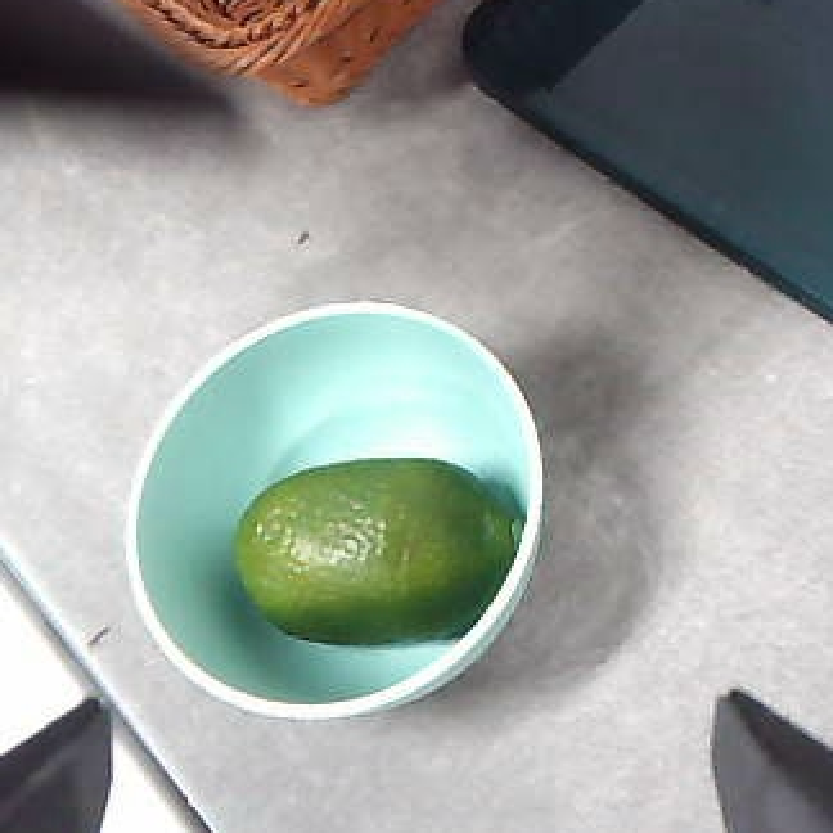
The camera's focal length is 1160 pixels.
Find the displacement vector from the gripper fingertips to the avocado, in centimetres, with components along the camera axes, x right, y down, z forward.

[-0.9, -0.3, 18.5]

